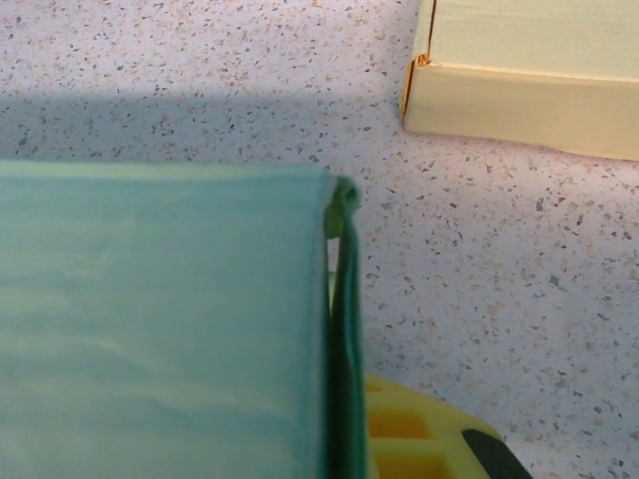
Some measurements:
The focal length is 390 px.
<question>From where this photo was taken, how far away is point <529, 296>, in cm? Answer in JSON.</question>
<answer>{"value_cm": 15.1}</answer>
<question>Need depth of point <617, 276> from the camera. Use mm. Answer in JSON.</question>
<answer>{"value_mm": 149}</answer>
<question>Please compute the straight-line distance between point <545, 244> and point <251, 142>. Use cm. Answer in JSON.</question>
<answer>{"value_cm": 13.6}</answer>
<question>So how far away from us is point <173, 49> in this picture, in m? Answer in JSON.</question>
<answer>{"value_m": 0.207}</answer>
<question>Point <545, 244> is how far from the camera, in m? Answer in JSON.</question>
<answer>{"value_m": 0.156}</answer>
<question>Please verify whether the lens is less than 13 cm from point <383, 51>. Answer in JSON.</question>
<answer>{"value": false}</answer>
